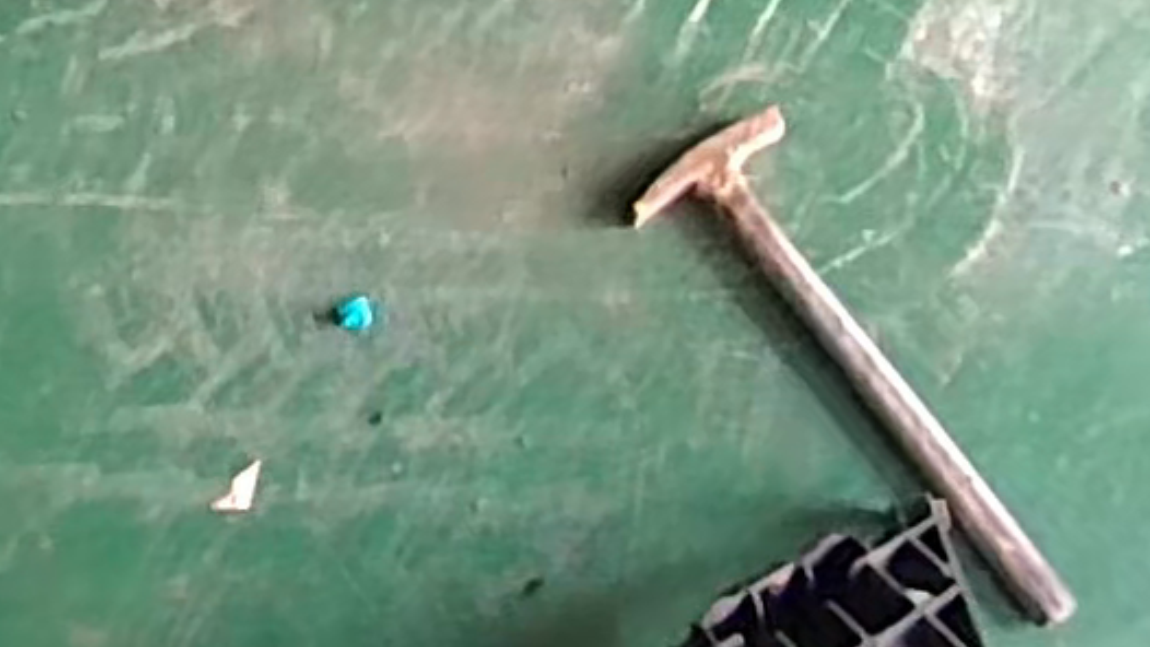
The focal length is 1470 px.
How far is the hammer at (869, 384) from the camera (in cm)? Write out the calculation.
Opposite edges: (732, 120), (1038, 625)
Actual span parallel to the image plane ≈ 31.3 cm
Span in the image = √((1038 - 732)² + (625 - 120)²) = 590 px
Depth = focal length · actual span / span in the image = 1470 · 31.3 / 590 = 78.0 cm
